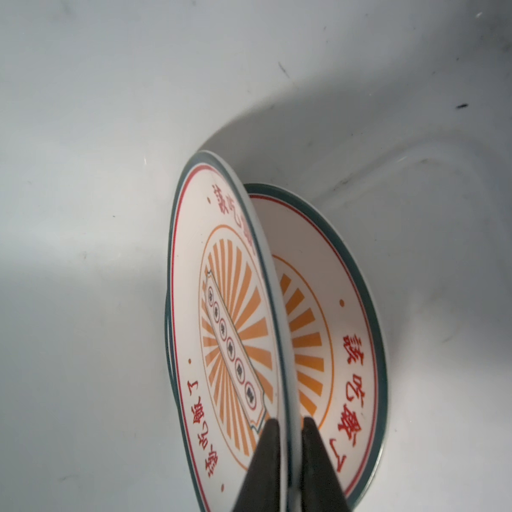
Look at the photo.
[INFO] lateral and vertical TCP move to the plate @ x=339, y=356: 1.0 in right and 0.1 in up
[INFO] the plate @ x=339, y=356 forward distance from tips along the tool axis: 1.2 in
